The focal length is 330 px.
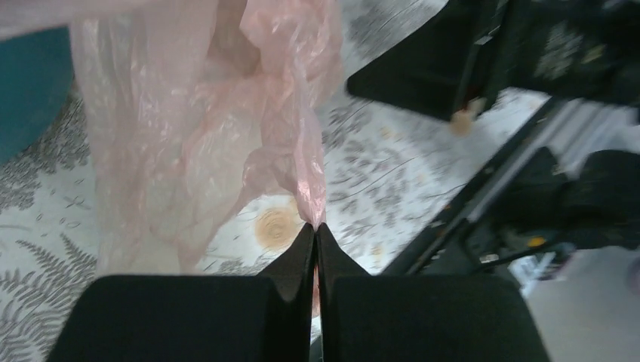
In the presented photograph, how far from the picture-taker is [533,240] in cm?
40.2

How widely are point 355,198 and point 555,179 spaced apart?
0.961ft

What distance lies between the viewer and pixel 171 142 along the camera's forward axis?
252mm

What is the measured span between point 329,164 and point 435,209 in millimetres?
139

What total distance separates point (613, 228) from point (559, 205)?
0.174 ft

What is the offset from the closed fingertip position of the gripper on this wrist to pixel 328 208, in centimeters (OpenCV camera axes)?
(0.9, 0.6, 18.7)

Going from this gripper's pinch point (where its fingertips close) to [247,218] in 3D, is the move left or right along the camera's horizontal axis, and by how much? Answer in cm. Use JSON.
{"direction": "left", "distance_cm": 6.8}

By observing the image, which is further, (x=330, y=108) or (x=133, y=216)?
(x=330, y=108)

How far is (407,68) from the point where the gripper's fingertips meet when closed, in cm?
12.7

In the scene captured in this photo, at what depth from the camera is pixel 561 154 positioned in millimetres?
453

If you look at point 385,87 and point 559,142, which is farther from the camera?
point 559,142

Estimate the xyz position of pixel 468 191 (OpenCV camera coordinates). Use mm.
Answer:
(182, 8, 401)

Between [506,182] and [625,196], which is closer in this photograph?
[625,196]

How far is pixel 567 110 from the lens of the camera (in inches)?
18.41

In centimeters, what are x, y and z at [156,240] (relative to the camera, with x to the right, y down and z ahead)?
(-14.3, 4.9, 28.0)

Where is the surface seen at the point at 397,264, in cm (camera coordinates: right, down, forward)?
(8.4, 8.8, 35.7)

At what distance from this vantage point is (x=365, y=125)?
35.9cm

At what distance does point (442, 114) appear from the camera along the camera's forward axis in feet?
0.679

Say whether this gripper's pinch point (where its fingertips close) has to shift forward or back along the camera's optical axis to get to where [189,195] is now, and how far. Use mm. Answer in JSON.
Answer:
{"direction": "forward", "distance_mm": 125}

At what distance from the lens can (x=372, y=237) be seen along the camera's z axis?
34.8 cm

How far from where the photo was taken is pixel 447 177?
38.8 cm

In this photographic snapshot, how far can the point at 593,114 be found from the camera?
1.590 ft

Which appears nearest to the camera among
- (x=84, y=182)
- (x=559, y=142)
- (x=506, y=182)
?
(x=84, y=182)

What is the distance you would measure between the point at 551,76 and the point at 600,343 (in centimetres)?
44.7

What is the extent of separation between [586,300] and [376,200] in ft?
1.136

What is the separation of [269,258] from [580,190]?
0.304m

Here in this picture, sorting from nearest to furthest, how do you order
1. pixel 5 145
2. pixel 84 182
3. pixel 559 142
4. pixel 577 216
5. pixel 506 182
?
pixel 5 145, pixel 84 182, pixel 577 216, pixel 506 182, pixel 559 142
